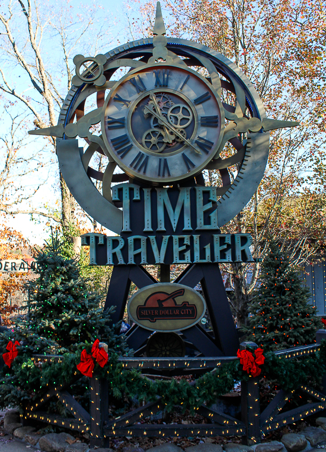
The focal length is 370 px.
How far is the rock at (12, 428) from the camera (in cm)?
514.1
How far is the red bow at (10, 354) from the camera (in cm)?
510.9
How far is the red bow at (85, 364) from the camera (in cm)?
448.4
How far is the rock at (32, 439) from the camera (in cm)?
481.6
